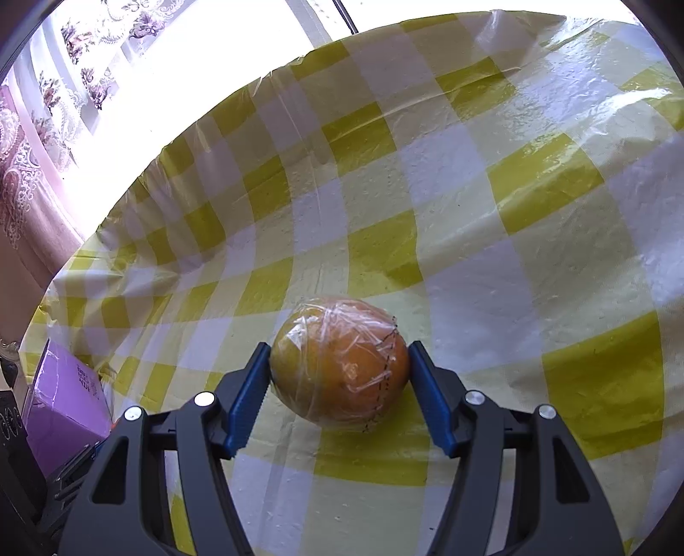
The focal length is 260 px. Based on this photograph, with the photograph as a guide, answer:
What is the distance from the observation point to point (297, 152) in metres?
0.233

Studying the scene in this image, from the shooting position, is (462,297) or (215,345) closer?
(462,297)

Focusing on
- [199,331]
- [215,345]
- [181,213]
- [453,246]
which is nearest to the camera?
[453,246]

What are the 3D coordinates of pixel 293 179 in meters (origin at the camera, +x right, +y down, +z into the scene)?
(-0.047, -0.100, 0.242)

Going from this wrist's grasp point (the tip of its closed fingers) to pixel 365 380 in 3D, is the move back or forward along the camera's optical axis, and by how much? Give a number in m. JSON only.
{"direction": "back", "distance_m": 0.035}

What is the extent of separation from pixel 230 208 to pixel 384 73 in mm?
219

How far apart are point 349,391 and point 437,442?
38 millimetres

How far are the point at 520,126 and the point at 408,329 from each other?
0.146 metres

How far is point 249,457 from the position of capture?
127mm

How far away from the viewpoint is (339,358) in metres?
0.096

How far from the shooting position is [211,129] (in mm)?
244

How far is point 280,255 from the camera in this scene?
9.78 inches

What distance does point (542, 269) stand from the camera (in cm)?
9.1

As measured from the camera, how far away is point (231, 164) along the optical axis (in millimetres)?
258

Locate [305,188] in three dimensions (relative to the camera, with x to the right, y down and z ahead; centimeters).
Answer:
(-3.4, -8.9, 23.8)

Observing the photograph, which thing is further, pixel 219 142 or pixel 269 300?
pixel 219 142

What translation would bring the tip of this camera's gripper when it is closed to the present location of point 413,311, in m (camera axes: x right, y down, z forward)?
(0.041, -0.020, 0.020)

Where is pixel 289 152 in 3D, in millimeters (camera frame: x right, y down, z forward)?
(-51, -127, 235)

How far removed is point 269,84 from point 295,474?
0.321 meters

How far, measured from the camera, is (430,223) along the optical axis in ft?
0.516

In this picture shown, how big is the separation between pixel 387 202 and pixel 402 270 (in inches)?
2.26

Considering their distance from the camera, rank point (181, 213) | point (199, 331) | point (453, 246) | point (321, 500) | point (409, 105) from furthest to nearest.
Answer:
point (181, 213), point (199, 331), point (409, 105), point (453, 246), point (321, 500)

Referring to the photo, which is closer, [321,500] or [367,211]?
[321,500]

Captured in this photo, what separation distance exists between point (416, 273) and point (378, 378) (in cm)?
8.0

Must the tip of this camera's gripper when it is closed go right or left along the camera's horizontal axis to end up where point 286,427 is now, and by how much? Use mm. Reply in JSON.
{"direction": "left", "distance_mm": 33}

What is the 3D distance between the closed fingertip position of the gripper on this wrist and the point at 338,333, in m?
0.033

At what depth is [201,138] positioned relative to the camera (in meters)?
0.252
